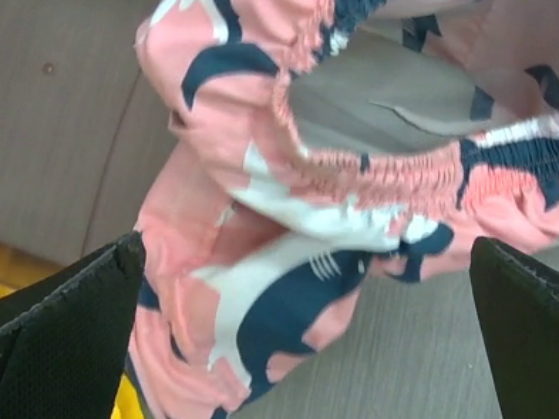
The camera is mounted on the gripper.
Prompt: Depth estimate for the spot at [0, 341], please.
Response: 0.085m.

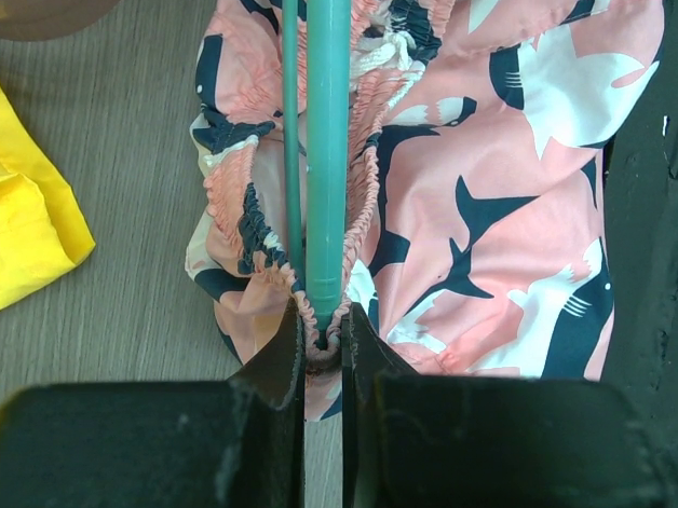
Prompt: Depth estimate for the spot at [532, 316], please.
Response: 0.231m.

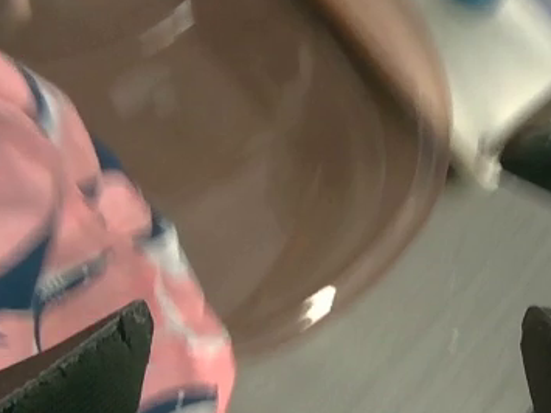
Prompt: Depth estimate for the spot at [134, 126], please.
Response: 0.527m.

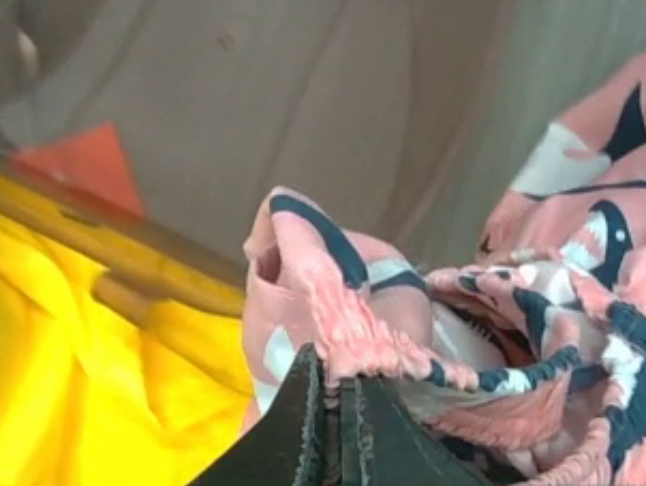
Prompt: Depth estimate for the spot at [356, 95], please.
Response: 0.531m.

